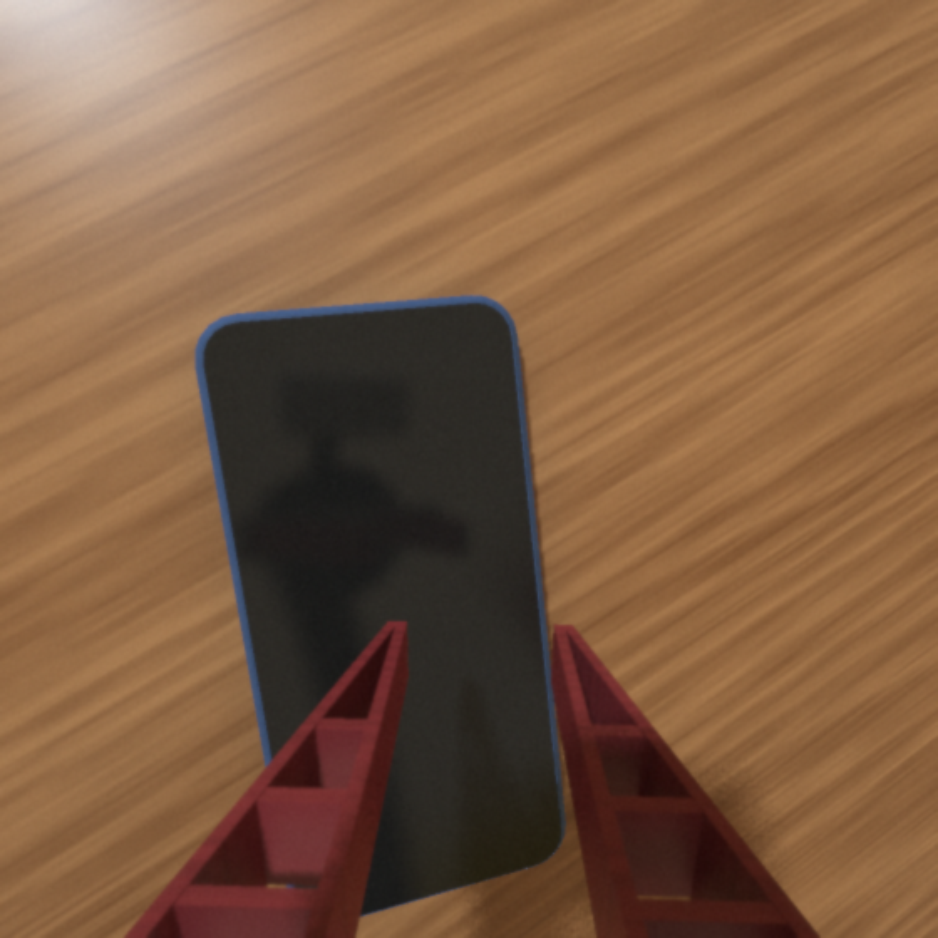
sideways + vertical offset from gripper axis to the phone
(Unit: cm)
Answer:
Left: 2 cm and up: 1 cm
Where does the surface at (439, 922) sit, left or right, with respect to the gripper?
Answer:
Left
How far do the fingertips need to slide left or right to match up with the surface at (305, 96)? (Unit: cm)
Answer:
Left: 4 cm
which way in the cam pic up or down so the jaws face the surface at (464, 412)
Answer:
Up
How far is it, along the gripper's heading, from the fingertips to the surface at (464, 412)? (Unit: cm)
Answer:
Roughly 4 cm
Going 5 cm along the direction the fingers point: short of the phone still? Yes or no?
Answer:
No
